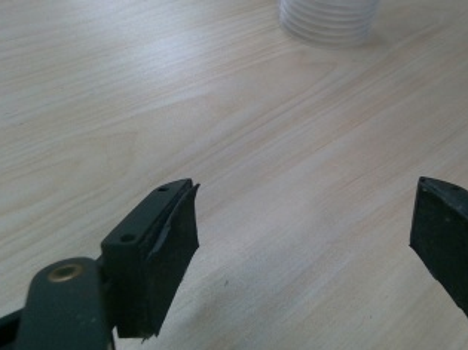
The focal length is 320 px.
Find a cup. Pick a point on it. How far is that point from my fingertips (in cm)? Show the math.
Where the fingertips would meet: at (301, 199), depth ≈ 11.4 cm
Cup: at (332, 22), depth ≈ 21.0 cm
Ahead = object depth - fingertip depth = 21.0 - 11.4 = 9.6 cm
Right of the fingertips ≈ 2.9 cm
Down from the fingertips ≈ -10.9 cm
Distance = √(ahead² + right² + down²) = √(9.6² + 2.9² + (-10.9)²) = 14.8 cm
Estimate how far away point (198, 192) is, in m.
0.153
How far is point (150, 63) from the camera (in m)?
0.200
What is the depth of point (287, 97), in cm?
19.4
